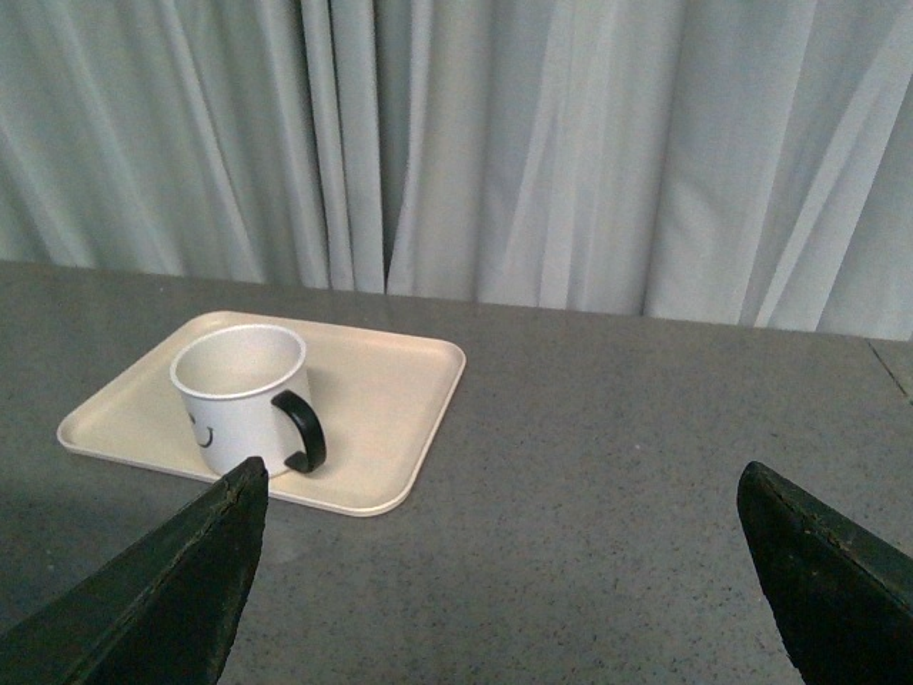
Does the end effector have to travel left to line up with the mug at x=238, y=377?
yes

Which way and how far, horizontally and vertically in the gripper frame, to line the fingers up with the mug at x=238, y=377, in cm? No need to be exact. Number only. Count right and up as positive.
[-19, -18]

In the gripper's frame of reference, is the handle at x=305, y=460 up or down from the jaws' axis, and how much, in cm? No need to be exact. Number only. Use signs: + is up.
-21

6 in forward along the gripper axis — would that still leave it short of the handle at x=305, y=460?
yes

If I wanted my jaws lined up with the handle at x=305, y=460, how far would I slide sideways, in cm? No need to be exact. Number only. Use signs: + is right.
-12

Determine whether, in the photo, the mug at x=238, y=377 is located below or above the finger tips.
above

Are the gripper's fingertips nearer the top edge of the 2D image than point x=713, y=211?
no

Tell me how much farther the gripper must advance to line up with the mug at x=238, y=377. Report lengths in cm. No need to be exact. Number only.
31

